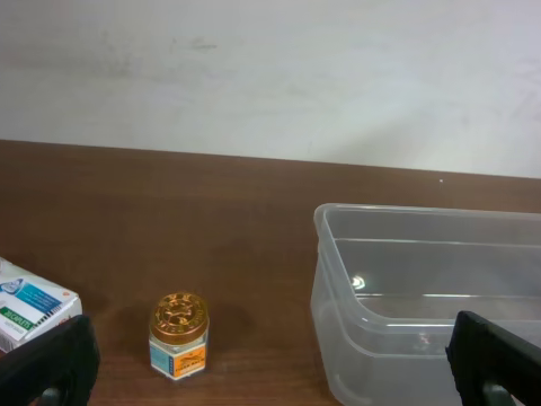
If the gripper slid straight sideways into the gold lid at (x=179, y=320), which side of the gold lid at (x=179, y=320), as the camera sees it, would not take the hit, right or left?
a) left b) right
Answer: a) left
Is a rightward sweep from the image centre the one that risks meeting the gold lid at (x=179, y=320)?
a) no b) yes
Answer: a) no
